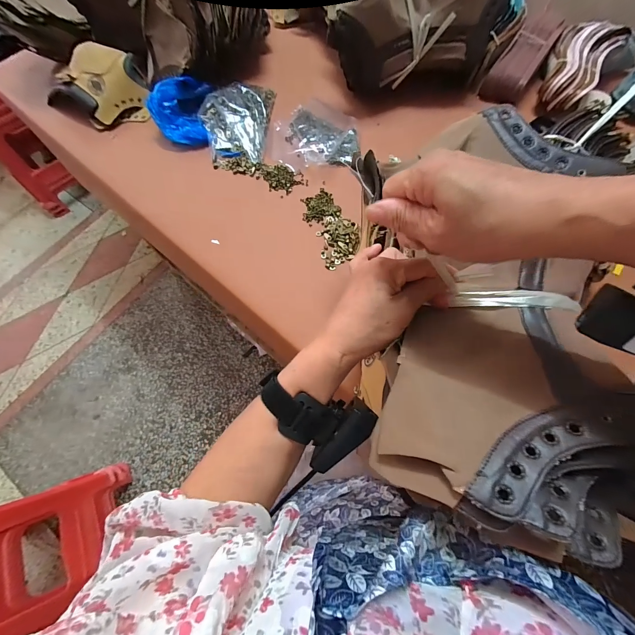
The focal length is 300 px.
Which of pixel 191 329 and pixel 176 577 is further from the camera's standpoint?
pixel 191 329

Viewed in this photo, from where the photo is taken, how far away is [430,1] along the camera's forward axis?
0.53 m

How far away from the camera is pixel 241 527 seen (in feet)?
0.72

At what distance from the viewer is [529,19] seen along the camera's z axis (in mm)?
669

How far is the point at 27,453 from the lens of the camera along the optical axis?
1368 mm

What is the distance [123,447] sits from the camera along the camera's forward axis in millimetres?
1236

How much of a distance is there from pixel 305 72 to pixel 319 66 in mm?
38

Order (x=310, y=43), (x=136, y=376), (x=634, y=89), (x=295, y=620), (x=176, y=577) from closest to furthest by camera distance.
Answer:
1. (x=295, y=620)
2. (x=176, y=577)
3. (x=634, y=89)
4. (x=310, y=43)
5. (x=136, y=376)

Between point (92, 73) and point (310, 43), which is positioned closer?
point (92, 73)

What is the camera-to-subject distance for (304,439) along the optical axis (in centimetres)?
24.9

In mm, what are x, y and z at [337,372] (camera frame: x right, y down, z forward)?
(16, 43, 236)

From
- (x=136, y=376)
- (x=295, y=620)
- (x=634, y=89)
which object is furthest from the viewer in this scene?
(x=136, y=376)

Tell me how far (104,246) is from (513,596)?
6.637ft

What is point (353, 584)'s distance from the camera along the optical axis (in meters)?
0.18

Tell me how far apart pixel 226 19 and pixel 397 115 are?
39.6 centimetres

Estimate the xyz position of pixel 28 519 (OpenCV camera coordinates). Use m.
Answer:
(-0.813, 0.567, 0.841)

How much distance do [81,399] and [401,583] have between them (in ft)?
5.32

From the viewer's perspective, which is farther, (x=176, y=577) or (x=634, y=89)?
(x=634, y=89)

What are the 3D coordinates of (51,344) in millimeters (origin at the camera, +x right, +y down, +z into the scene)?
(-1343, 134, 1509)

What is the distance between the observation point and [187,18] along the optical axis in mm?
582

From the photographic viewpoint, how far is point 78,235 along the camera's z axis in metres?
1.70

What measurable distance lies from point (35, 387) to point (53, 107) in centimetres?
133.6

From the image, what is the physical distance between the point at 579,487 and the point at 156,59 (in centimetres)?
98.8
